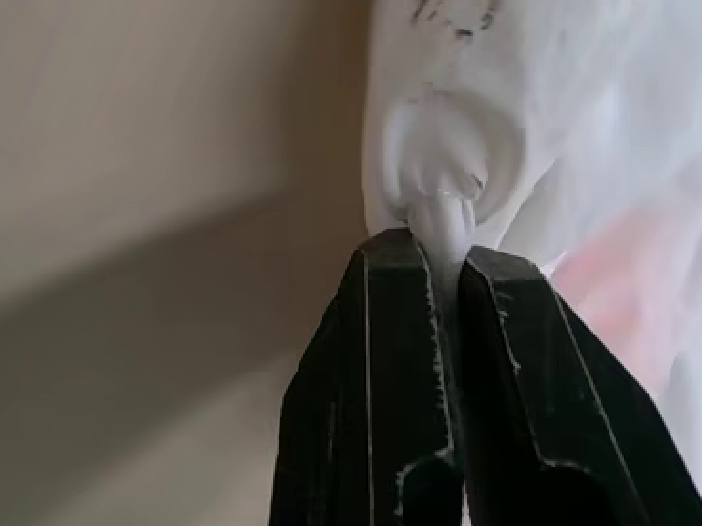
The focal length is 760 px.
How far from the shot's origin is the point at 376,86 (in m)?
0.090

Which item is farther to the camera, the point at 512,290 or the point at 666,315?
the point at 666,315

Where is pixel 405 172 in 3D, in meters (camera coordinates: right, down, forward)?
(0.007, -0.011, 0.092)

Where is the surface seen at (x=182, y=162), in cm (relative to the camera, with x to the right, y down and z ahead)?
(-2.0, -1.2, 9.1)

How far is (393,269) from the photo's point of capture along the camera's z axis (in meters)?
0.079

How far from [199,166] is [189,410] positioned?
3.7cm

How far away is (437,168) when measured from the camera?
9.2cm

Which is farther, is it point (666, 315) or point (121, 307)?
point (666, 315)

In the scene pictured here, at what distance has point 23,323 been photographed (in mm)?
84

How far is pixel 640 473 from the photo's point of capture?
6.2cm

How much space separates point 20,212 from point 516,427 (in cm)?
5.4

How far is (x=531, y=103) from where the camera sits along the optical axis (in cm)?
9.0

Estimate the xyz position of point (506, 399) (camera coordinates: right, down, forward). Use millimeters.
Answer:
(14, 12, 66)

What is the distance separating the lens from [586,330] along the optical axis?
0.239 feet

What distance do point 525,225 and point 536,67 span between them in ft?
0.101

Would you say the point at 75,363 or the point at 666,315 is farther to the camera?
the point at 666,315

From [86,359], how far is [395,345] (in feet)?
0.140

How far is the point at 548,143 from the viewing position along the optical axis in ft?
0.307

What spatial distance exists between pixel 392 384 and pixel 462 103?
3.9 cm

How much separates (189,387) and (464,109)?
0.054 meters

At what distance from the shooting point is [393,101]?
0.090 m
